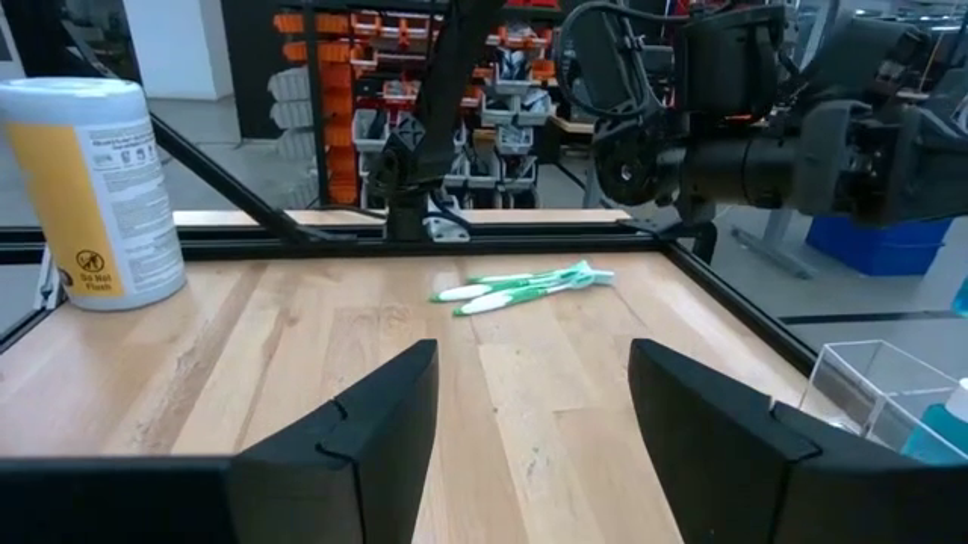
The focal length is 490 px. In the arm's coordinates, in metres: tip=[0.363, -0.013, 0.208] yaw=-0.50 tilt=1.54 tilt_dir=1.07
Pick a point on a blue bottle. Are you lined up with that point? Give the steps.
Blue bottle: pixel (946, 416)
Going straight down, the gripper lands: below the image
Error right in the image ≈ 0.275 m
Error up in the image ≈ 0.146 m
Image right, in the arm's axes = (cos(yaw), sin(yaw)) = (cos(-0.50), sin(-0.50)) = (0.878, -0.479)
Image up, in the arm's axes = (-sin(yaw), cos(yaw)) = (0.479, 0.878)
Move = error right * image right + error up * image up = 0.275 * (0.878, -0.479) + 0.146 * (0.479, 0.878) = (0.311, -0.004) m
New position = tip + move = (0.363, -0.013) + (0.311, -0.004) = (0.674, -0.017) m
Distance to move = sqrt(0.311^2 + (-0.004)^2) = 0.311 m
Lined up (within 0.02 m)? 0.311 >= 0.02, so no
